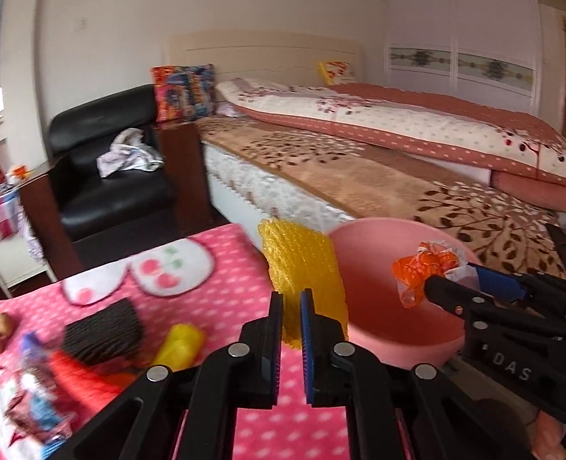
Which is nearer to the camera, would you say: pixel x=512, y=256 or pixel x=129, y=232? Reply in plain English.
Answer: Looking at pixel x=512, y=256 and pixel x=129, y=232, what sits nearer the lens is pixel x=512, y=256.
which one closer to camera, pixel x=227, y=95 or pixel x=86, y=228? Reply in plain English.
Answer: Of pixel x=227, y=95 and pixel x=86, y=228, the one in front from the camera's view is pixel x=86, y=228.
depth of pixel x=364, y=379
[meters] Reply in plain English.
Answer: Measured from the camera, pixel x=364, y=379 is 0.063 m away.
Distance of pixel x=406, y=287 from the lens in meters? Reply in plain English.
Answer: From where the picture was taken, pixel x=406, y=287 is about 0.173 m away.
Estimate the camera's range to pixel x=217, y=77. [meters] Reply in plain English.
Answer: The camera sees pixel x=217, y=77 at a depth of 1.500 m.
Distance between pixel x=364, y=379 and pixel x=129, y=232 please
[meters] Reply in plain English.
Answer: Measured in 3D, the distance from pixel x=364, y=379 to pixel x=129, y=232 is 1.244 m.
